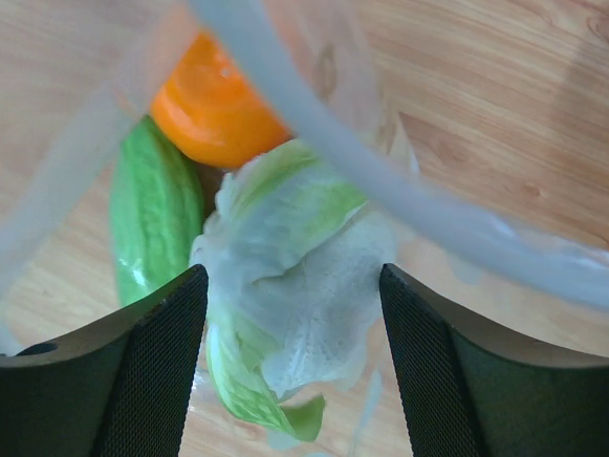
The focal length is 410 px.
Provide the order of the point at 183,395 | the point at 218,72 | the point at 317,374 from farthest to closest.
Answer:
the point at 218,72 > the point at 317,374 > the point at 183,395

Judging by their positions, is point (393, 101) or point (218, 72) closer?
point (218, 72)

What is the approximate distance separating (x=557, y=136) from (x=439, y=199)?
0.243ft

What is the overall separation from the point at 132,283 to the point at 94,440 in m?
0.14

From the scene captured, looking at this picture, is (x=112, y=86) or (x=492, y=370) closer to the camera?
(x=492, y=370)

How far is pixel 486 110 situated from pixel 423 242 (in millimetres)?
83

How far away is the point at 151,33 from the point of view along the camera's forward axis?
0.24 metres

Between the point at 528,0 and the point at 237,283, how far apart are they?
0.23m

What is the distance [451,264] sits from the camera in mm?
237

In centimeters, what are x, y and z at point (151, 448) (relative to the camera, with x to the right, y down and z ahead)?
(-3.6, 5.2, 9.5)

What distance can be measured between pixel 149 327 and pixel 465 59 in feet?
0.73

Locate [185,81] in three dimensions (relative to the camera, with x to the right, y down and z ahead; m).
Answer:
(-0.054, -0.066, 0.180)

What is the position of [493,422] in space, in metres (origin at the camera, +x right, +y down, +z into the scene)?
(0.032, 0.033, 0.068)

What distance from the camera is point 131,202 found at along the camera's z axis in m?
0.20

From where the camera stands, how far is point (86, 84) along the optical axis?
0.25 metres

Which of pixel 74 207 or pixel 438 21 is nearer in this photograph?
pixel 438 21

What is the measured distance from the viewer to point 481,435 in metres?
0.07

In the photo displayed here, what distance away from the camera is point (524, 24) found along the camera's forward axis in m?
0.23

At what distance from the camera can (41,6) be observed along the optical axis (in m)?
0.25

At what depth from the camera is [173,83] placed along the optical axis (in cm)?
18.2

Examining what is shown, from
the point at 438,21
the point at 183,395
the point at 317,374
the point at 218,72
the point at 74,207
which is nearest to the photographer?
the point at 183,395

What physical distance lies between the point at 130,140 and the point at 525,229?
0.721 ft

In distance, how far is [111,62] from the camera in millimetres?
248
